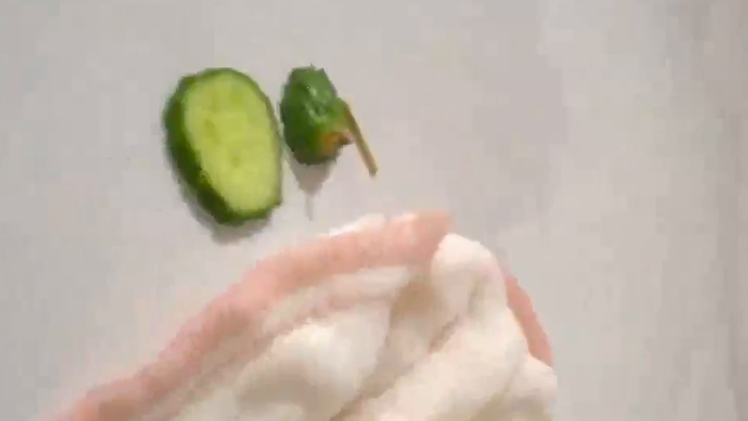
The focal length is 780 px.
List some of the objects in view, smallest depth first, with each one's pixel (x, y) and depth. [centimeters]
- green cucumber slice: [223, 140]; 14.9 cm
- small green leaf: [316, 122]; 16.7 cm

